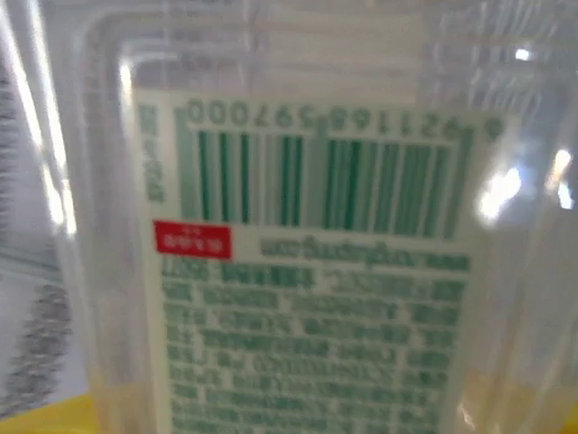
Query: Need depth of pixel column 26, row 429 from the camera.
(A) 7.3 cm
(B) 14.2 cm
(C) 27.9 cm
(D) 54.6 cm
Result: A
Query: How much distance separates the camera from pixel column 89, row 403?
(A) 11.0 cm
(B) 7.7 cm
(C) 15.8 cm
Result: B
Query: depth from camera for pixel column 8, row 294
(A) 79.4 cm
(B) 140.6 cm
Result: A
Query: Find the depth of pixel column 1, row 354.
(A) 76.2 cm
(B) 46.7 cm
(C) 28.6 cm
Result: A
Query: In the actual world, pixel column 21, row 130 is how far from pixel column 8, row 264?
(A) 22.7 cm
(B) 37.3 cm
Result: B
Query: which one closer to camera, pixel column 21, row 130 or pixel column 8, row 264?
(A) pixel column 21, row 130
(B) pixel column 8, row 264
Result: A
